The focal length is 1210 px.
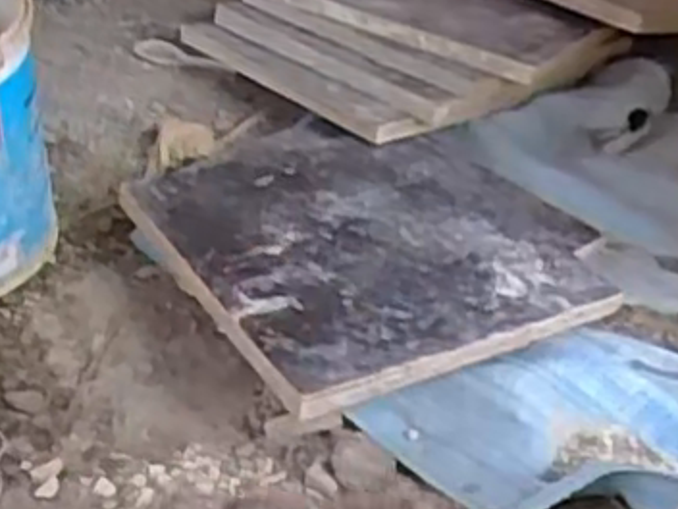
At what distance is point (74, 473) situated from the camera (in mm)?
729

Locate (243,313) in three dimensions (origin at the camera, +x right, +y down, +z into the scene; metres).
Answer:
(-0.058, 0.036, 0.739)

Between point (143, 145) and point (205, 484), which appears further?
point (143, 145)

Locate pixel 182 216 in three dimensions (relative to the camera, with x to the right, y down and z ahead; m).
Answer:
(-0.104, -0.025, 0.803)

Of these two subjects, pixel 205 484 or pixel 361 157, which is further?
pixel 361 157

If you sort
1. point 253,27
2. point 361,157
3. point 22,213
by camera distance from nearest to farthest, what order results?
point 22,213
point 361,157
point 253,27

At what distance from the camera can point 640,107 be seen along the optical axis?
1022mm

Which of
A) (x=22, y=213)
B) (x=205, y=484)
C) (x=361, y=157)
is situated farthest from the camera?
(x=361, y=157)

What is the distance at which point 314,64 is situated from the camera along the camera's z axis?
38.09 inches

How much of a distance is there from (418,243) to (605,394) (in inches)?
6.33

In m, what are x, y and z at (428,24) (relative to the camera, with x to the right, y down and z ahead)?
(0.070, -0.181, 0.969)

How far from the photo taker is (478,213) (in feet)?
2.838

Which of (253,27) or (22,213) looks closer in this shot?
(22,213)

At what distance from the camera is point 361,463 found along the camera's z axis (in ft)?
2.369

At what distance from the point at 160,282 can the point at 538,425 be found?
28.0 cm

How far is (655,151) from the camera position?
0.995 metres

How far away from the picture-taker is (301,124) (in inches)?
37.26

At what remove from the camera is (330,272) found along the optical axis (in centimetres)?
78.2

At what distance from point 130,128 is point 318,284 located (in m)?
0.290

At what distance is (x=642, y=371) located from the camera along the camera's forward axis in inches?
30.63

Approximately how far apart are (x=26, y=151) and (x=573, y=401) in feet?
1.248

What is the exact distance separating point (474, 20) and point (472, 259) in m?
0.263

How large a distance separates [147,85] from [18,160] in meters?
0.265
